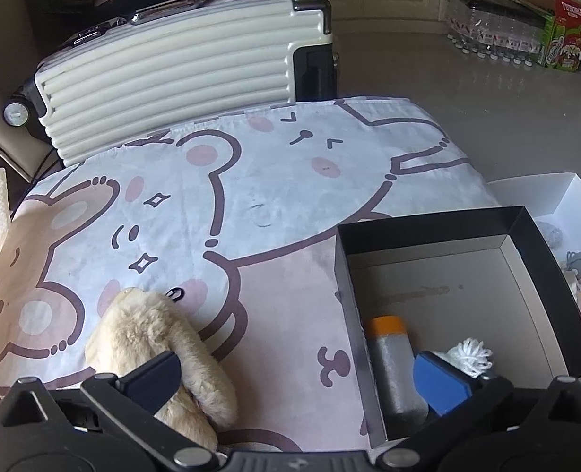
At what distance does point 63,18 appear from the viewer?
1.773 feet

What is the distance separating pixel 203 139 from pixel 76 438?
49.8 centimetres

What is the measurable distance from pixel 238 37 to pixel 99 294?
392 millimetres

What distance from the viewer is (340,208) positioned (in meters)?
0.404

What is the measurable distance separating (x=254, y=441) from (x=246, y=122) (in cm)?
43.8

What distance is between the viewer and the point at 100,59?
41.8 centimetres

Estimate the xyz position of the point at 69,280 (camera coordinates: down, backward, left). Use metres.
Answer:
(0.048, -0.376, 0.275)

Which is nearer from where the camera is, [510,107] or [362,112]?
[362,112]

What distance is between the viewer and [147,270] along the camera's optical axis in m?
0.370

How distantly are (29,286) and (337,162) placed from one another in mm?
451

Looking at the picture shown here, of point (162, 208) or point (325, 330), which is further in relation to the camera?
point (162, 208)

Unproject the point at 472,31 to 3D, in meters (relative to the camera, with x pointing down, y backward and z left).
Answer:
(-0.792, -1.039, -0.670)

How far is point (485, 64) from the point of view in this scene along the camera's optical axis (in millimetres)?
1093

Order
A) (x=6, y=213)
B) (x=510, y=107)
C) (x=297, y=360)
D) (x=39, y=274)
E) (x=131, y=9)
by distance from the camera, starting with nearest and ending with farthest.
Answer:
(x=297, y=360) < (x=39, y=274) < (x=6, y=213) < (x=131, y=9) < (x=510, y=107)

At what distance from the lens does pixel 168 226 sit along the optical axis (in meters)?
0.410

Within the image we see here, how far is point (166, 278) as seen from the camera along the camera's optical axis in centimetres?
36.3

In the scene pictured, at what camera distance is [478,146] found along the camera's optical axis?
75.4 cm

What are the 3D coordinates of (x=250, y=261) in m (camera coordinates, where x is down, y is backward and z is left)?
(0.027, -0.367, 0.042)

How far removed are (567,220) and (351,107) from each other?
1.603 ft

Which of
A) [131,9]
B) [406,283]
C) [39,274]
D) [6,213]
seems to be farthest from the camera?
[131,9]

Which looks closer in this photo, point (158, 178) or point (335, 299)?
point (335, 299)

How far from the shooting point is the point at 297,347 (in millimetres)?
303

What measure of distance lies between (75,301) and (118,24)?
439 mm
